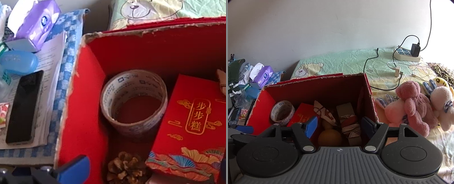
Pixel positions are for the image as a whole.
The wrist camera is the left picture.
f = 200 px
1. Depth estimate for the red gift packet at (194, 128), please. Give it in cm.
around 21.4 centimeters
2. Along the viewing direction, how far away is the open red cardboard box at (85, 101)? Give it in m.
around 0.218 meters
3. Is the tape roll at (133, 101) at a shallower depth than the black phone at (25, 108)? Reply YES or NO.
YES
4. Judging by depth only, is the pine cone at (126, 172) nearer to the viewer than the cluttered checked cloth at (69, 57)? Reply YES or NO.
YES
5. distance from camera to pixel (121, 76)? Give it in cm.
around 27.0 centimeters
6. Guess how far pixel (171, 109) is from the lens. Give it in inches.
around 9.2 inches
